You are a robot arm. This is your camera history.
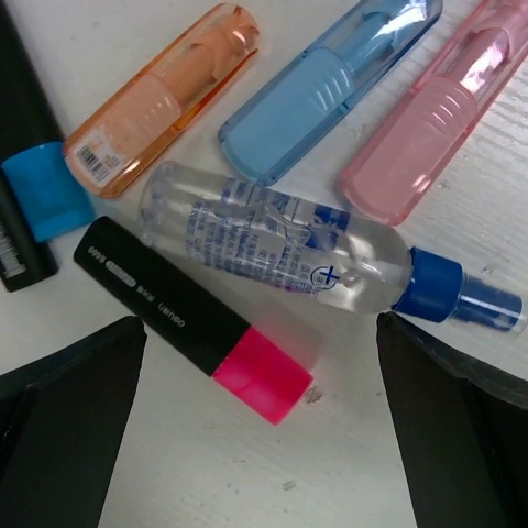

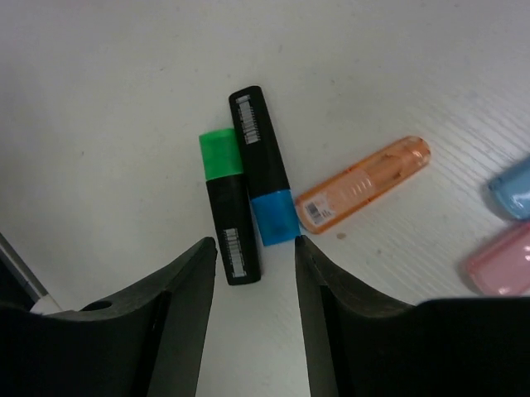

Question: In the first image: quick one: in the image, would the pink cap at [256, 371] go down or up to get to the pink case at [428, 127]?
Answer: Up.

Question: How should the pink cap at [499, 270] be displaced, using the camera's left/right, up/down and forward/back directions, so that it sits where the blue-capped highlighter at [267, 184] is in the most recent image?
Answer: 0.122m left; 0.047m up; 0.034m forward.

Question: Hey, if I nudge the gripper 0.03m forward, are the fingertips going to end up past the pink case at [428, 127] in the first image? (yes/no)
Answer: No.

